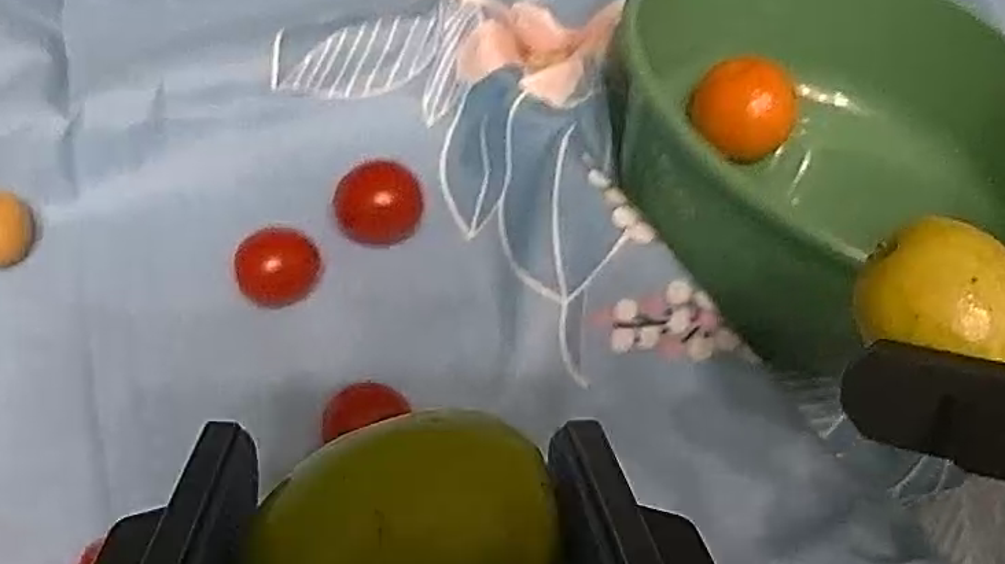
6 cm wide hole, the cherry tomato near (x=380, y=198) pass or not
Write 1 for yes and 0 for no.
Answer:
1
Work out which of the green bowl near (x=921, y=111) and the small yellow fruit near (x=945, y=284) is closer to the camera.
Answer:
The small yellow fruit
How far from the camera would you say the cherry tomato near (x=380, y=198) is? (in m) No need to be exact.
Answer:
About 0.30 m
